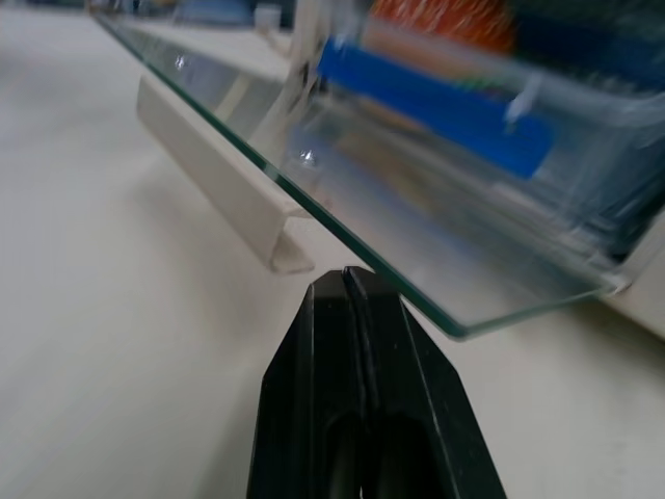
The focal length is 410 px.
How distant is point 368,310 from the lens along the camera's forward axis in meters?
0.071

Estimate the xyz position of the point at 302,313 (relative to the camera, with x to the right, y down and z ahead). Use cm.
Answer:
(-0.4, 1.2, 7.3)

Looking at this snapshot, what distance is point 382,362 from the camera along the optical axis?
63 mm

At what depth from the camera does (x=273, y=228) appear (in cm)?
11.4

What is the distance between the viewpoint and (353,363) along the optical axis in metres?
0.064

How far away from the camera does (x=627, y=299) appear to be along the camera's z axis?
0.167 m

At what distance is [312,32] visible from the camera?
28.0cm

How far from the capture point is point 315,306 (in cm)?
7.2

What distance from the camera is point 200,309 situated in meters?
0.164

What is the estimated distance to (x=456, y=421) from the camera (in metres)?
0.059

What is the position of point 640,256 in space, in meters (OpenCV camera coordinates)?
(0.125, 0.003, 0.162)
